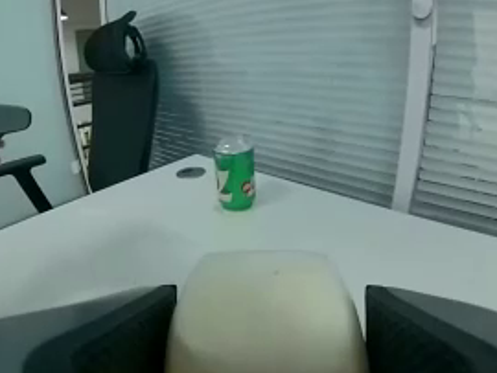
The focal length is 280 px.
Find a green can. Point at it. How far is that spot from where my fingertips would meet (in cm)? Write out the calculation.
Where the fingertips would meet: pixel (257, 285), depth ≈ 10.7 cm
Green can: pixel (232, 151), depth ≈ 42.0 cm
Forward = object depth - fingertip depth = 42.0 - 10.7 = 31.3 cm
Right of the fingertips ≈ -5.7 cm
Down from the fingertips ≈ -5.9 cm
Distance = √(forward² + right² + down²) = √(31.3² + (-5.7)² + (-5.9)²) = 32.4 cm
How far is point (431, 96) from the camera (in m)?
0.411
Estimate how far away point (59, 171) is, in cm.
163.3
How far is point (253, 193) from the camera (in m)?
0.460
